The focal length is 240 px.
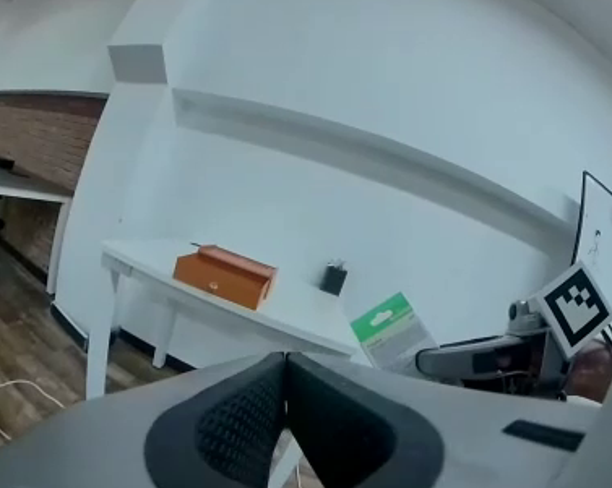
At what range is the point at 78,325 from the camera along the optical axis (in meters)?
1.068

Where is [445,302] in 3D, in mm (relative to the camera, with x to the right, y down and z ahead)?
(740, 310, 1207)

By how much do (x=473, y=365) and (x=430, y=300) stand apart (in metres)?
1.144

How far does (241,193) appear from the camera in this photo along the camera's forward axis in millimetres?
1225

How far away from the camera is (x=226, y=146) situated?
1.222 metres

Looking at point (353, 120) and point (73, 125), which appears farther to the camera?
point (73, 125)

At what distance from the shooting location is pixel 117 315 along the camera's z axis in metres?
1.231

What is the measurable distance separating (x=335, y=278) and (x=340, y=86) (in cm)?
90.5

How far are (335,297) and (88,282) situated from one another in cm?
134.3

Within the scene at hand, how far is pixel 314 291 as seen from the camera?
110.3 cm

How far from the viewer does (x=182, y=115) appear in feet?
4.008

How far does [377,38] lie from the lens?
1.021 meters

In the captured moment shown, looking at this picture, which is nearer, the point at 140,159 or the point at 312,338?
the point at 312,338

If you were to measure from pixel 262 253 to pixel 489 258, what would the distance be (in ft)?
4.038

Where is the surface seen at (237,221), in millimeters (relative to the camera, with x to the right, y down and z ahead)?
(-352, -118, 1229)

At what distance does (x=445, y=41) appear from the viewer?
1011 millimetres

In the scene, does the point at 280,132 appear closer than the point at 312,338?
No

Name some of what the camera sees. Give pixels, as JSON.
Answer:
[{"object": "orange box", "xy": [223, 276]}]
